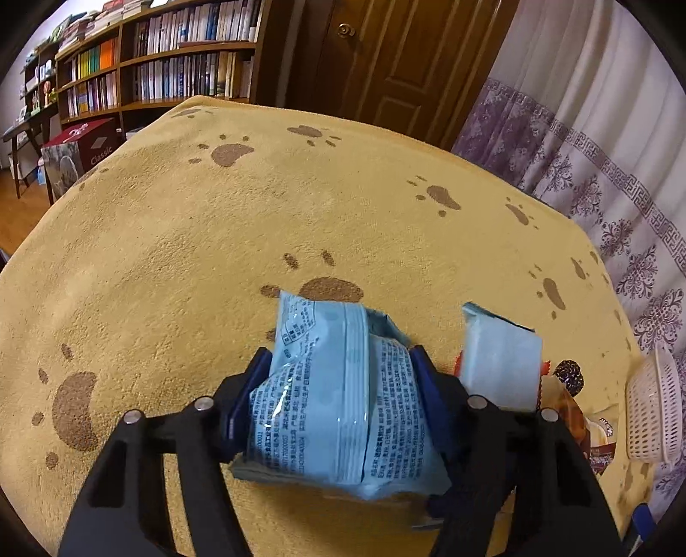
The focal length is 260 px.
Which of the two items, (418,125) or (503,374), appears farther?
(418,125)

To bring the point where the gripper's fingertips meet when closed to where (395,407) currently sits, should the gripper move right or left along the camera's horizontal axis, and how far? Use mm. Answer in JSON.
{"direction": "right", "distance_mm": 19}

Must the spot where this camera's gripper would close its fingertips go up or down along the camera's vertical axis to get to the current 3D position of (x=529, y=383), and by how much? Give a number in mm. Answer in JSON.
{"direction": "down", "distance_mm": 19}

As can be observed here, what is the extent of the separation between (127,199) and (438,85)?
1.208 metres

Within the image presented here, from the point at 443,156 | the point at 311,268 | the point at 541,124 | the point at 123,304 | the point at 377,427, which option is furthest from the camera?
the point at 541,124

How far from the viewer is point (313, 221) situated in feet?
0.617

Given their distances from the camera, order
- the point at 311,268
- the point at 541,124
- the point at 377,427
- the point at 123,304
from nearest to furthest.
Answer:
1. the point at 377,427
2. the point at 123,304
3. the point at 311,268
4. the point at 541,124

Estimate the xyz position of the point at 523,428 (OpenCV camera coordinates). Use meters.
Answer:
(0.061, 0.048, 0.061)

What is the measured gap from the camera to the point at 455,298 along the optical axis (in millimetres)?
180

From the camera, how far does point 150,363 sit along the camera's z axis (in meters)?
0.101

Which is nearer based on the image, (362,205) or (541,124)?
(362,205)

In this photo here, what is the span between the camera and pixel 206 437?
0.058 metres

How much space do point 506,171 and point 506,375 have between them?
0.898 meters

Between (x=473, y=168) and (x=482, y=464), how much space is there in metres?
0.399

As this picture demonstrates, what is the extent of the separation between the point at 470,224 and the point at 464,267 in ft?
0.230

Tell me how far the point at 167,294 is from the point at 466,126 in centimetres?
106.2

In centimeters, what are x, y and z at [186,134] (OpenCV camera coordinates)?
(-16.4, -15.7, 21.3)

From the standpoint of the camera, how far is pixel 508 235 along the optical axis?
0.257 metres

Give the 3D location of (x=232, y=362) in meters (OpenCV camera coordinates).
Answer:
(-0.053, 0.039, 0.118)

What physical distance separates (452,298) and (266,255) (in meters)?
0.132

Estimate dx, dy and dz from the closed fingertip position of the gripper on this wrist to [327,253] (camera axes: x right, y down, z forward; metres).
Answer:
(-0.009, -0.054, 0.044)

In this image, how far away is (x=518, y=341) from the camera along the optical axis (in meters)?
0.117

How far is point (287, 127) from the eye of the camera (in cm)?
27.1

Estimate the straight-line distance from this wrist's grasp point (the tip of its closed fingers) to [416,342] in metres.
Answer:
0.050

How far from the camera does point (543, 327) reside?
0.186m

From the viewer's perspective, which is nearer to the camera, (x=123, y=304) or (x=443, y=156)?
(x=123, y=304)

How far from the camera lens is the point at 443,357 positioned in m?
0.150
